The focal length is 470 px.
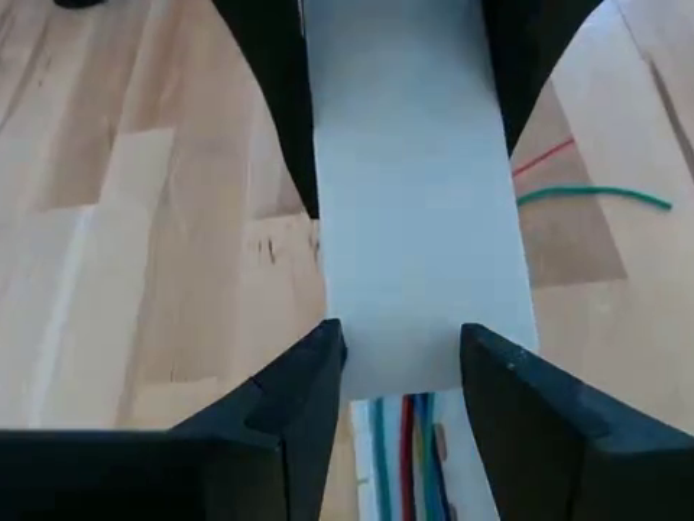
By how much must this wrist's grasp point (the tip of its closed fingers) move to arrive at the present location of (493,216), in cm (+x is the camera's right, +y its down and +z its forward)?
(2.6, -3.2, 1.5)

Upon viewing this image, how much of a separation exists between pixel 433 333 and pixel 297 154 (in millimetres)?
62

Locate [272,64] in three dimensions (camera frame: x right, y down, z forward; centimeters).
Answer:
(-1.8, -4.8, 11.5)

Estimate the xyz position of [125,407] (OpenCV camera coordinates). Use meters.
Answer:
(-0.100, 0.066, 0.212)

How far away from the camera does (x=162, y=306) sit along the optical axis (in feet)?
0.763

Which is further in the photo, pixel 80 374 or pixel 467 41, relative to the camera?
pixel 80 374

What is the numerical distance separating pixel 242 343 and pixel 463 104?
14.5 cm

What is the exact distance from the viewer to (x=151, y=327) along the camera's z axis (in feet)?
0.747

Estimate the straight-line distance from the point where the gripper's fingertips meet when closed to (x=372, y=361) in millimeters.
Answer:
13

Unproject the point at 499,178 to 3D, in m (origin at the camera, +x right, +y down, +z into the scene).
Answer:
(0.041, -0.022, 0.125)

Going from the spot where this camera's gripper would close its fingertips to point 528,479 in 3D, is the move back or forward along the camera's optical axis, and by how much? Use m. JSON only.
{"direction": "back", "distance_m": 0.038}

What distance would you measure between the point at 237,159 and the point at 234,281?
0.253 ft

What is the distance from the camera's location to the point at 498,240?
0.402 feet

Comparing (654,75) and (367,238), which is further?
(654,75)

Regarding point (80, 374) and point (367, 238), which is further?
point (80, 374)

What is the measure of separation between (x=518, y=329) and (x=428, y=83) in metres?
0.071

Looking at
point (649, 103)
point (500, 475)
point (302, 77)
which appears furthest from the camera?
point (649, 103)

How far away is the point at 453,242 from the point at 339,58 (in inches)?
2.37

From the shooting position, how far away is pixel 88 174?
278 millimetres

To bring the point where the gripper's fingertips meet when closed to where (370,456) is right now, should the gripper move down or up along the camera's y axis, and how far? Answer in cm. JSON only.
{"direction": "down", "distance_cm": 5.9}

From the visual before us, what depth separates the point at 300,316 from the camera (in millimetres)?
221

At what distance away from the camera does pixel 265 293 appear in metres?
0.229

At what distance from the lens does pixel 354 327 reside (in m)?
0.120

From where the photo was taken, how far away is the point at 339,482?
0.604 ft

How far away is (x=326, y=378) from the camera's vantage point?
0.081 meters

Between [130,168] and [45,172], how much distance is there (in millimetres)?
55

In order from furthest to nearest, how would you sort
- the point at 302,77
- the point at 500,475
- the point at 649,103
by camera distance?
the point at 649,103 > the point at 302,77 > the point at 500,475
